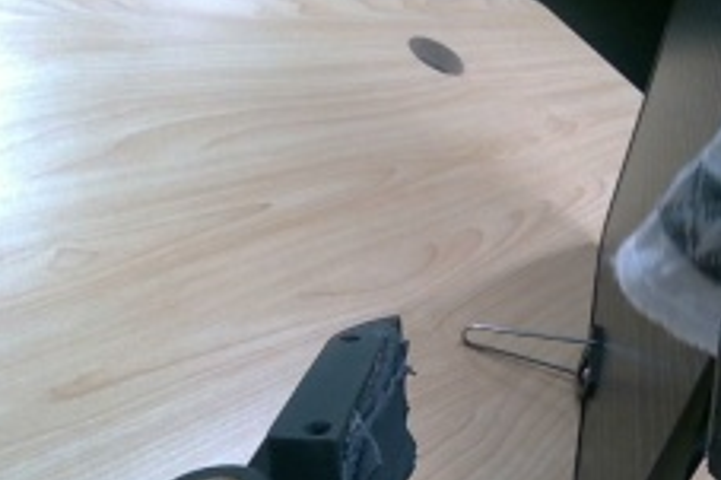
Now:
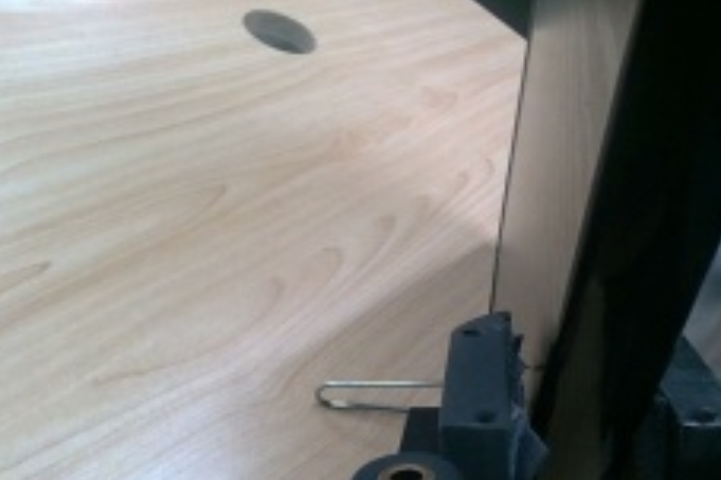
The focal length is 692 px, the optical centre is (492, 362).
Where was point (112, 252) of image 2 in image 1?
[313, 204]
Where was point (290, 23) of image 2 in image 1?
[445, 50]
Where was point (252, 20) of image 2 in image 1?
[415, 44]
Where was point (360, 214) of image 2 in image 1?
[496, 206]
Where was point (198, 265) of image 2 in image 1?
[374, 224]
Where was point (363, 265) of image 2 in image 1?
[498, 245]
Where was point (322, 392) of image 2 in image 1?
[466, 333]
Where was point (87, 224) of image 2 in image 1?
[295, 180]
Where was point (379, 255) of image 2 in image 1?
[511, 240]
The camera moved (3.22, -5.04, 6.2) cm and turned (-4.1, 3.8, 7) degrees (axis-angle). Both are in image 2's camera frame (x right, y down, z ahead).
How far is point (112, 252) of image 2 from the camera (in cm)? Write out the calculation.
Match in image 1: (313, 204)
Lens distortion: small
With the camera's turn undone = (313, 204) rotated by (4.1, -3.8, -7) degrees = (238, 174)
Disparity in x = 238 − 112 = 126 px
Pixels from centre = 238 − 492 = -254 px
Depth = (focal length × move right − pixels from centre × move ahead) ÷ disparity = (692 × 3.22 − (-254) × 6.2) ÷ 126 = (2228.24 − (-1574.8)) ÷ 126 = 3803.04 ÷ 126 = 30.2 cm
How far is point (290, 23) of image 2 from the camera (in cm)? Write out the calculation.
Match in image 1: (445, 50)
Lens distortion: small
With the camera's turn undone = (445, 50) rotated by (4.1, -3.8, -7) degrees = (354, -3)
Disparity in x = 354 − 290 = 64 px
Pixels from centre = 354 − 492 = -138 px
Depth = (focal length × move right − pixels from centre × move ahead) ÷ disparity = (692 × 3.22 − (-138) × 6.2) ÷ 64 = (2228.24 − (-855.6)) ÷ 64 = 3083.84 ÷ 64 = 48.2 cm
